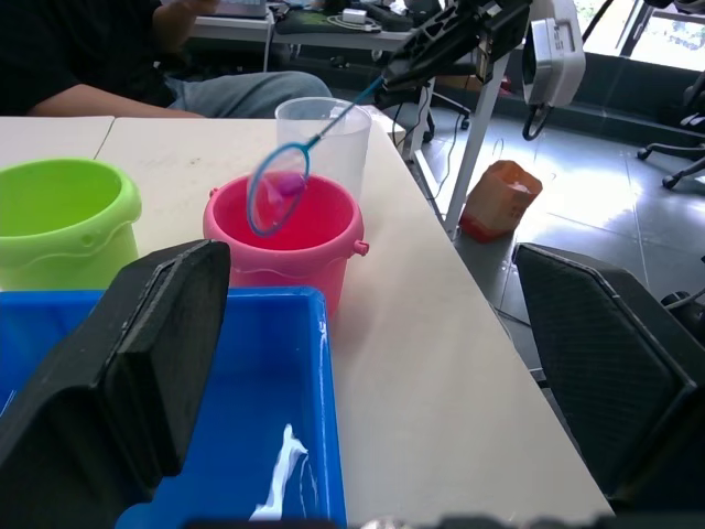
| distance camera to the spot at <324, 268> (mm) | 310 |
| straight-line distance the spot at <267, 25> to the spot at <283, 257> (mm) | 1110 |
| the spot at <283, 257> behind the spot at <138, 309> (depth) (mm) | 224 |
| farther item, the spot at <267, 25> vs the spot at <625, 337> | spot at <267, 25> |
